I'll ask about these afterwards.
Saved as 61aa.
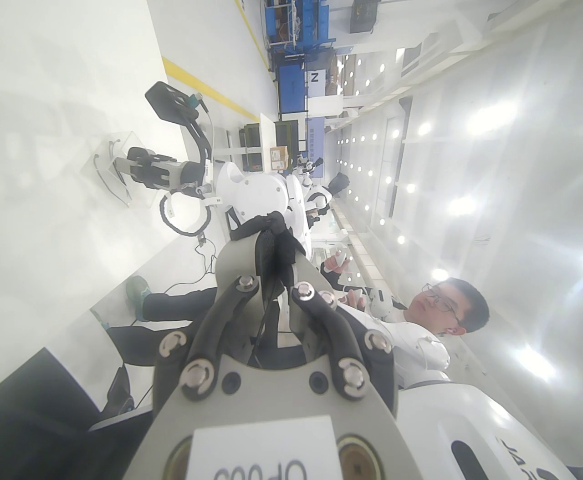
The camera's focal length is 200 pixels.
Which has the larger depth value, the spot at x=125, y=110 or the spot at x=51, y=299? The spot at x=125, y=110.
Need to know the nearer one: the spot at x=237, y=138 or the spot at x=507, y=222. The spot at x=237, y=138.
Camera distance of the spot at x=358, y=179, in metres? About 6.5 m.
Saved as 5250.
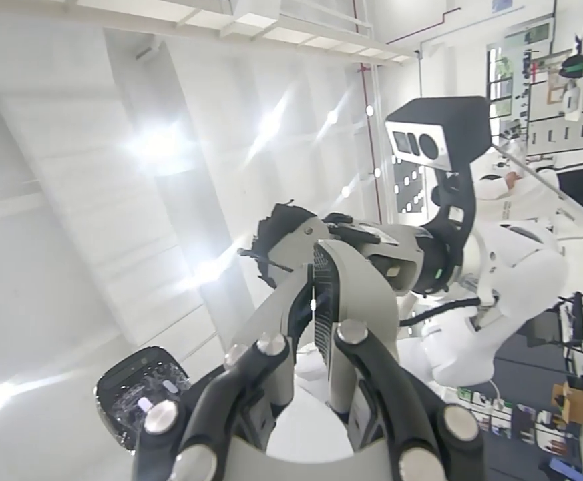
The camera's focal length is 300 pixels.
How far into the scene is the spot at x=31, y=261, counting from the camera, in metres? About 2.7 m.
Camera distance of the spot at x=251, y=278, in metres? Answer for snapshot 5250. About 4.4 m.
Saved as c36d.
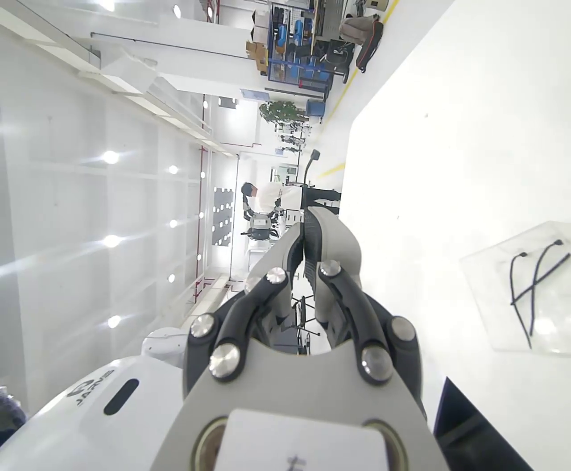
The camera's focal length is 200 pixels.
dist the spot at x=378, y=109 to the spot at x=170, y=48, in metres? About 5.6 m.
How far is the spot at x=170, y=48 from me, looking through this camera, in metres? About 4.1 m.
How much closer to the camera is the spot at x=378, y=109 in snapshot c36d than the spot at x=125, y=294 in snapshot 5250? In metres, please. 2.5 m.
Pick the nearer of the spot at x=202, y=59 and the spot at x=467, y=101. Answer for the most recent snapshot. The spot at x=467, y=101.
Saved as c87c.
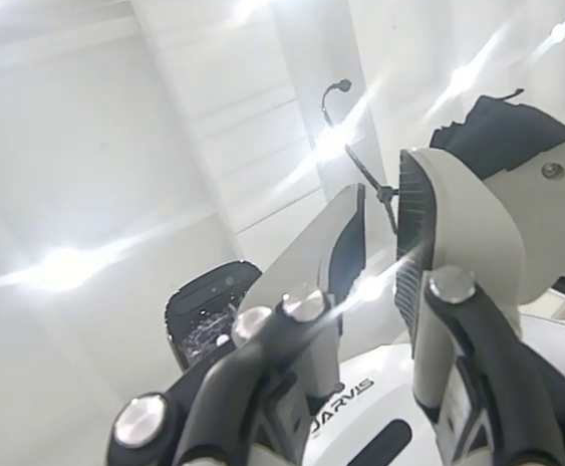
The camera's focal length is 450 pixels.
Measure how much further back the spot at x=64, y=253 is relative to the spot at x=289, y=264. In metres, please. About 2.6 m.
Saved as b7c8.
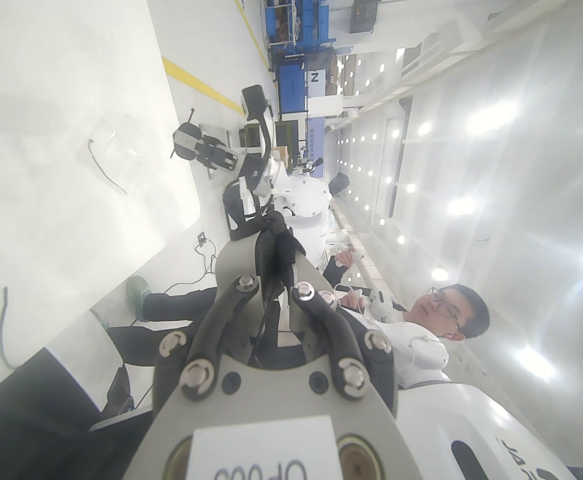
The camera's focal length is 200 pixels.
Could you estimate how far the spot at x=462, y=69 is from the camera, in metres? About 4.0 m.
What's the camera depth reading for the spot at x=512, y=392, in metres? About 3.3 m.
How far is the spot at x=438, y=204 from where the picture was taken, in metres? About 4.3 m.
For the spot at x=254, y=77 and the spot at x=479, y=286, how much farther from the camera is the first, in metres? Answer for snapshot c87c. About 2.6 m.
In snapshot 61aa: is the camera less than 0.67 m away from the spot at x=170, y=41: No.
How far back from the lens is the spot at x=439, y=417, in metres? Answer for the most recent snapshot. About 0.3 m.
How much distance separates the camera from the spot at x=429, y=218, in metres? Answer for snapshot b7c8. About 4.5 m.
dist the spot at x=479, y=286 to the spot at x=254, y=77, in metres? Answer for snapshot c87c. About 2.8 m.
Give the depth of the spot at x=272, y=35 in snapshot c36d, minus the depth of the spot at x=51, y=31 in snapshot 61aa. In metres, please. 3.7 m.
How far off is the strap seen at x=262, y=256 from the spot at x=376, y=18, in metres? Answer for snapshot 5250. About 7.7 m.
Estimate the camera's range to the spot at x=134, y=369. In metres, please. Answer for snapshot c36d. About 0.4 m.
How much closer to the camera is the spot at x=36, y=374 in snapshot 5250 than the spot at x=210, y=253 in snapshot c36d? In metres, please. 4.5 m.
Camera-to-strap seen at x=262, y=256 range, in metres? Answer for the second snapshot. About 0.2 m.
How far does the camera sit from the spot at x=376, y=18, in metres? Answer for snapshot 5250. About 6.2 m.
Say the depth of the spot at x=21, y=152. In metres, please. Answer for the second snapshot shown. About 2.5 m.
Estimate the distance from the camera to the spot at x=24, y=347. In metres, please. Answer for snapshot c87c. About 2.9 m.
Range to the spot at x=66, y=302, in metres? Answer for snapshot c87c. About 2.9 m.
